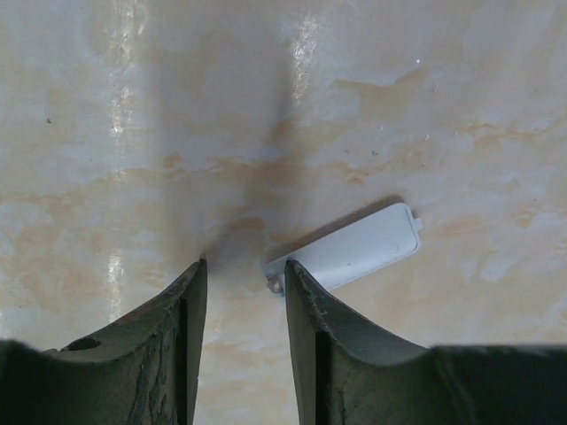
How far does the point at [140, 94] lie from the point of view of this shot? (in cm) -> 11.0 centimetres.
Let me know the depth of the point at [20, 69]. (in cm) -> 10.1 centimetres.
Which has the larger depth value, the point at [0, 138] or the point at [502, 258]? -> The point at [502, 258].
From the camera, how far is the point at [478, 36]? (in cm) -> 11.7 centimetres.
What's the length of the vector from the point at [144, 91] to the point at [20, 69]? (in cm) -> 3.4 centimetres.
